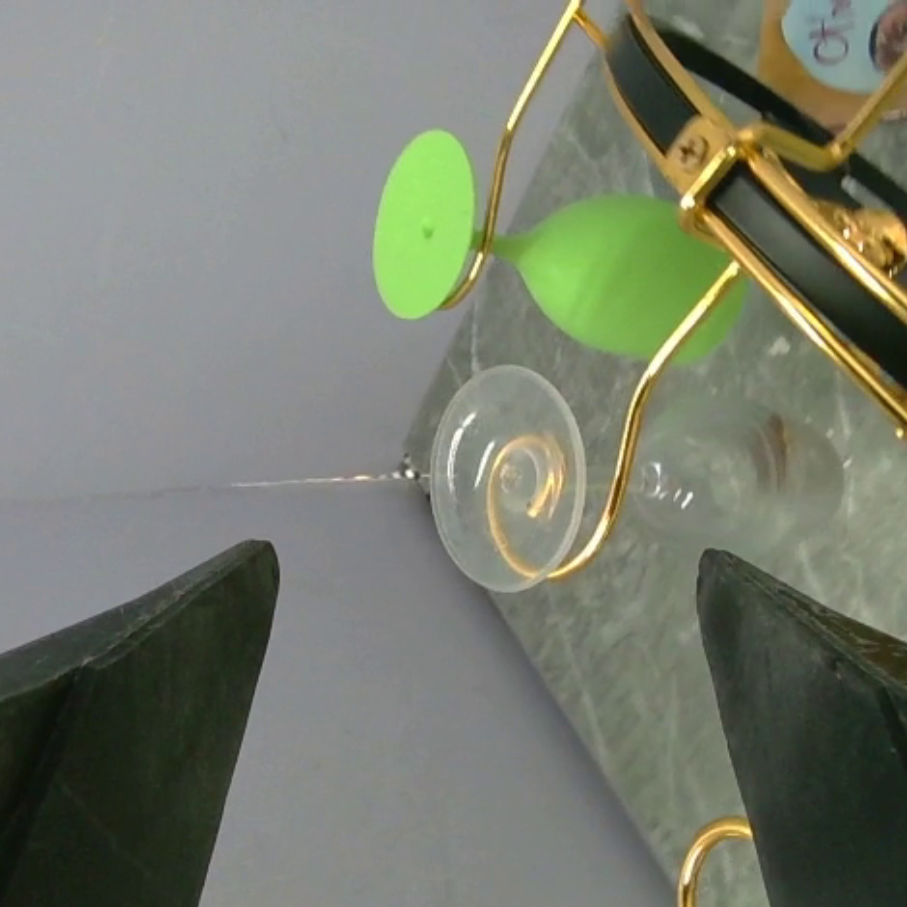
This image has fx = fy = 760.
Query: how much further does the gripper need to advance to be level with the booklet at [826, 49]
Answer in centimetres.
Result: It's 37.7 cm.
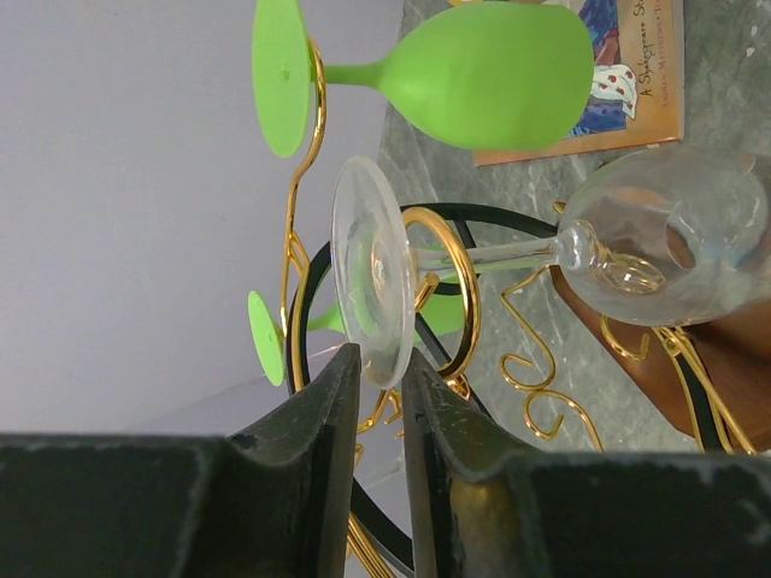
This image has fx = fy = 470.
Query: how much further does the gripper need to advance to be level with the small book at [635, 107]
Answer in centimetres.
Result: It's 22.9 cm.
